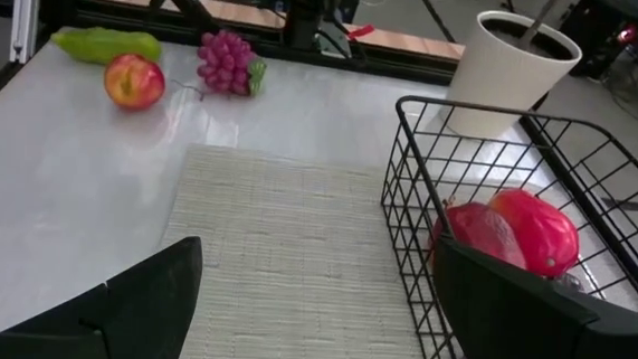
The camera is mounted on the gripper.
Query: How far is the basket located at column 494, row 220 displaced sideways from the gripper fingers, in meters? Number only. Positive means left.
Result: -0.166
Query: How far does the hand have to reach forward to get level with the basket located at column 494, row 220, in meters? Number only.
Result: 0.193
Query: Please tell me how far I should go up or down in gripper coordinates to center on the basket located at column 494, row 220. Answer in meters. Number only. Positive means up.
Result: -0.076
